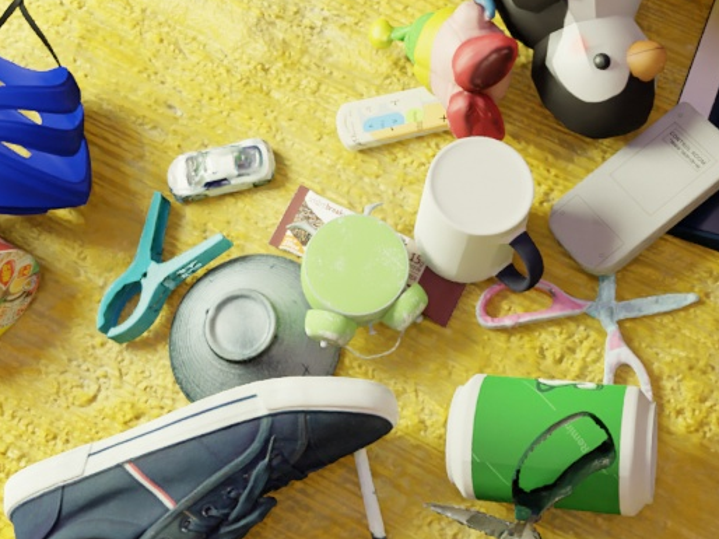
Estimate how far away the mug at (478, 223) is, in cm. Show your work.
Opposite edges: (478, 136), (478, 282)
True size: about 10.9 cm
Size in the image = 282 - 136 = 146 px
Focal length: about 1280 px
Depth = focal length * true size / size in the image = 1280 * 10.9 / 146 = 95.6 cm
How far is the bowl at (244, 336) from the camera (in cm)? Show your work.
Opposite edges: (175, 379), (339, 348)
True size: about 12.7 cm
Size in the image = sqrt((339 - 175)^2 + (379 - 348)^2) = 167 px
Depth = focal length * true size / size in the image = 1280 * 12.7 / 167 = 97.3 cm
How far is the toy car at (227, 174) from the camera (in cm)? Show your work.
Opposite edges: (167, 182), (274, 158)
True size: about 8.9 cm
Size in the image = sqrt((274 - 167)^2 + (182 - 158)^2) = 110 px
Depth = focal length * true size / size in the image = 1280 * 8.9 / 110 = 103.6 cm
